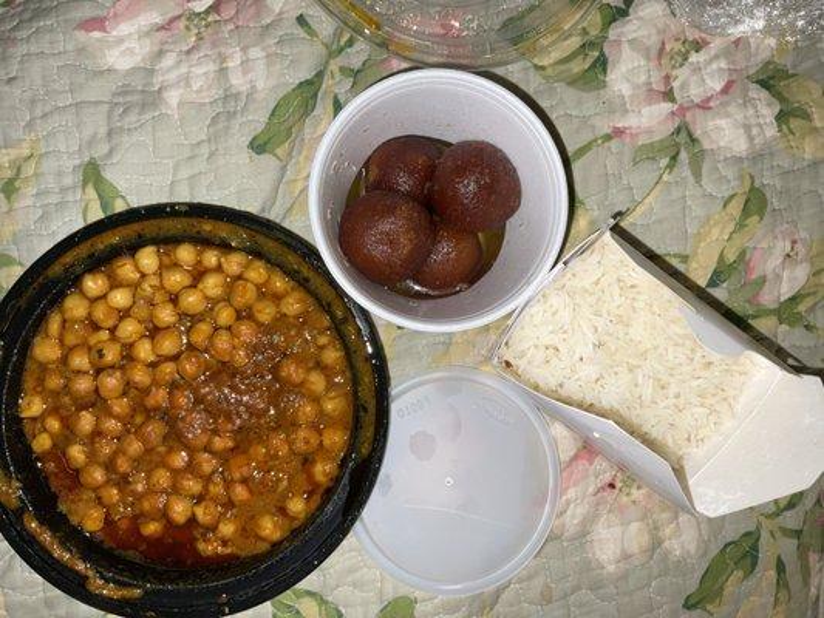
What's the actual width across the cooked chickpea in sauce seen at [189, 404] (centimeters)?
Side to side, the width of the cooked chickpea in sauce seen at [189, 404] is about 14.3 centimetres.
What's the actual width across the white plastic cup (centimeters)?
Side to side, the width of the white plastic cup is about 10.5 centimetres.
What's the actual width across the dark brown sphere seen at [385, 237] (centimeters)?
Side to side, the width of the dark brown sphere seen at [385, 237] is about 3.7 centimetres.
What's the actual width across the white rice (centimeters)?
Side to side, the width of the white rice is about 5.9 centimetres.
